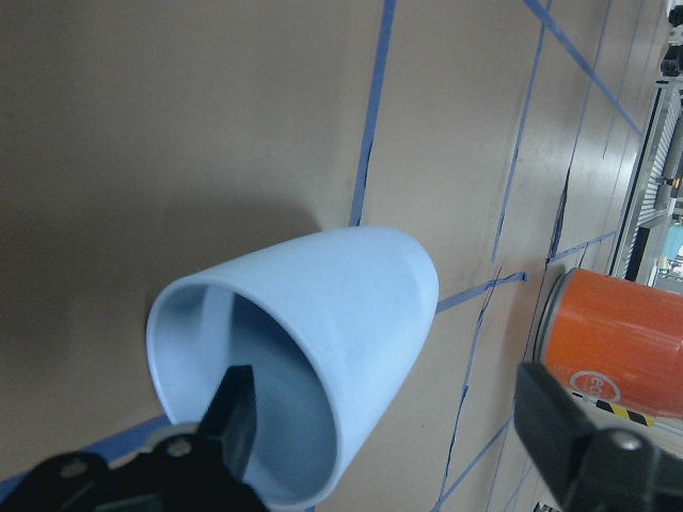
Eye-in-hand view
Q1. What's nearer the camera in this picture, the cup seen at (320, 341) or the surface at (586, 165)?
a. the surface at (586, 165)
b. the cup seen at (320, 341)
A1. b

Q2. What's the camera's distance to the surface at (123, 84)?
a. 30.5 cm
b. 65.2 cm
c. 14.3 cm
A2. c

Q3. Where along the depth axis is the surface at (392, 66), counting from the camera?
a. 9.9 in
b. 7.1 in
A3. a

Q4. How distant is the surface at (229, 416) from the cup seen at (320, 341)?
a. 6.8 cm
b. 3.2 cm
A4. b

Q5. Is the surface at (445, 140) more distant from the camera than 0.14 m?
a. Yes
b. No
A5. a

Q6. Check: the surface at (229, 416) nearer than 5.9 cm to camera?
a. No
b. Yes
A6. a

